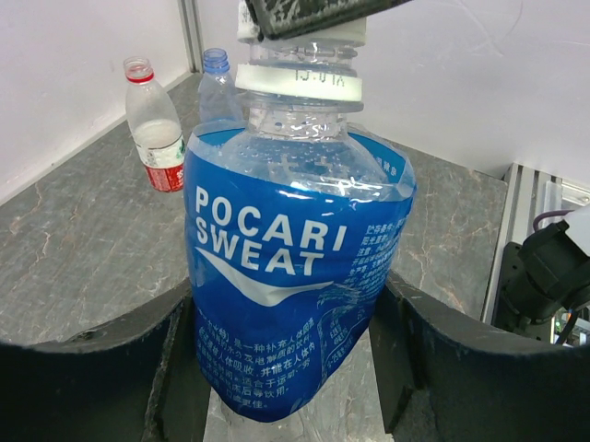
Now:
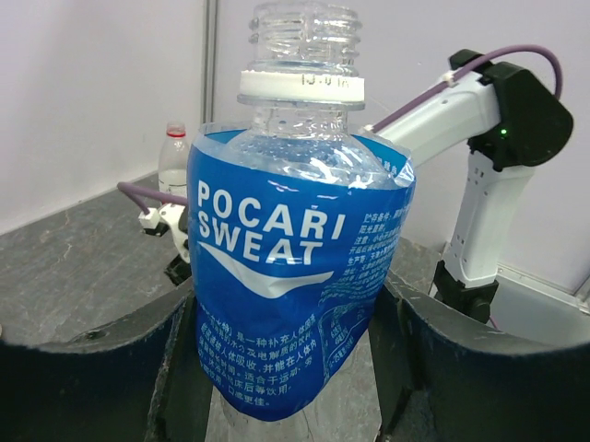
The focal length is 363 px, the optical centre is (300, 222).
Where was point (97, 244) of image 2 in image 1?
[80, 228]
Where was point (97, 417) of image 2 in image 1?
on the gripper
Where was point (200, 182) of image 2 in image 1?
moved
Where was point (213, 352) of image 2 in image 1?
on the gripper
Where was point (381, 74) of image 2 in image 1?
out of view
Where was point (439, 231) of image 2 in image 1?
[502, 148]
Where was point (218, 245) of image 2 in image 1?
moved
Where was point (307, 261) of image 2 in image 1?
moved
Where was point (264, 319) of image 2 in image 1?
moved
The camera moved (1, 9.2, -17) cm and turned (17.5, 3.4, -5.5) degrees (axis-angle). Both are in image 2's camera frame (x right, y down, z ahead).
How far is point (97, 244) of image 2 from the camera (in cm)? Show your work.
In image 1: (80, 228)
Lens distortion: small
With the camera's turn undone = (80, 228) rotated by (-17.5, -3.4, 5.5) degrees = (33, 321)
Parallax in y = 321 - 244 = 77 px
Pixels from centre = 321 - 222 = 99 px
Depth = (focal length * move down - pixels from centre * move ahead) / parallax = (363 * 9.2 - 99 * (-17)) / 77 = (3339.6 - (-1683)) / 77 = 5022.6 / 77 = 65.2 cm
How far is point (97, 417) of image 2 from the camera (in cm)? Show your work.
In image 1: it moves with the camera, so can't triangulate
Depth: about 5.7 cm
